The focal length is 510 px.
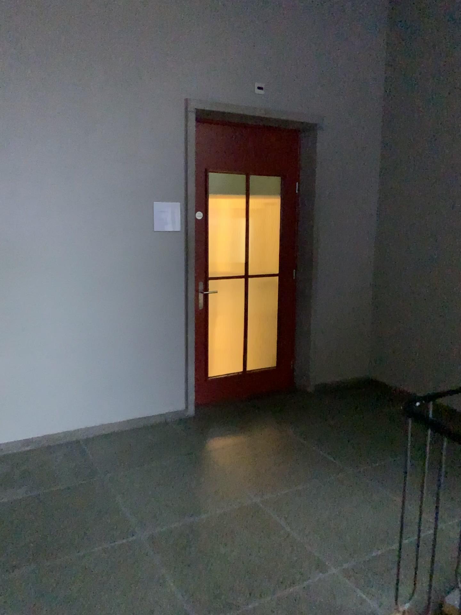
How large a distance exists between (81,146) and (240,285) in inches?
67.7

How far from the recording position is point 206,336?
433 centimetres

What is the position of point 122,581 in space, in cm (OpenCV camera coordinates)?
(-47, 122, 223)

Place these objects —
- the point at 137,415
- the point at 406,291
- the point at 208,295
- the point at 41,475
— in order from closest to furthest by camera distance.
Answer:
the point at 41,475 → the point at 137,415 → the point at 208,295 → the point at 406,291

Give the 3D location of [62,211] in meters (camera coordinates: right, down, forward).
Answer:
(-1.12, -0.60, 3.44)

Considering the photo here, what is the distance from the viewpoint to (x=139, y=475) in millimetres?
3154

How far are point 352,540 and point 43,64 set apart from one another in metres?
3.31

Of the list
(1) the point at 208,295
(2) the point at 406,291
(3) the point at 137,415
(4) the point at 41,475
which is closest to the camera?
(4) the point at 41,475

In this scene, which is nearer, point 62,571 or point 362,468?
point 62,571

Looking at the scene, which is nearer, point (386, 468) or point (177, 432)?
point (386, 468)

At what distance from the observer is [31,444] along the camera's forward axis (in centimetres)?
351

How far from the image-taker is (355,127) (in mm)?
4578

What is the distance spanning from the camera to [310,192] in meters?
4.43

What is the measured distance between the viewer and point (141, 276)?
12.4 ft

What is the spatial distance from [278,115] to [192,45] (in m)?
0.88

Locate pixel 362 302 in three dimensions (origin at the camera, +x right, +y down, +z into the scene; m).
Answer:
(1.28, 0.02, 4.90)

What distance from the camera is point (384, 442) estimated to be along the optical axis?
366 centimetres

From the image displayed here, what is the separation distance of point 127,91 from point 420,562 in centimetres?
328

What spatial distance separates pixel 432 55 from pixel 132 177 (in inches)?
104

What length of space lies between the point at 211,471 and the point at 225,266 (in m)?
1.74

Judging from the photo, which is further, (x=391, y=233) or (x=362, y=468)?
(x=391, y=233)

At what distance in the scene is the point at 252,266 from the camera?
4.45 m

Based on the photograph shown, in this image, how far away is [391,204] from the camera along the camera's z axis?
4.67 m
